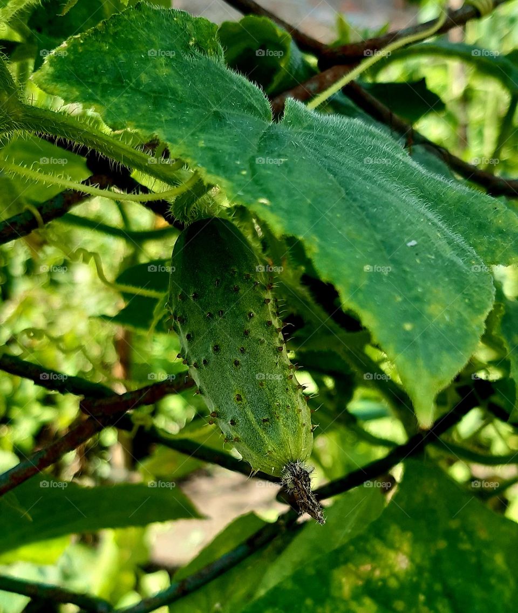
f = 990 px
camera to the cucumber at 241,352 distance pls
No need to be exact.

11 in

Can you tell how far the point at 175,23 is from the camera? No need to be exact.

10 in

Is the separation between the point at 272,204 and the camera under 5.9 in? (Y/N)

N

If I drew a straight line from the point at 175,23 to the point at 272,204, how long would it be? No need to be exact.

3 in

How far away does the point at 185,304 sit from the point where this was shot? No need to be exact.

11 in

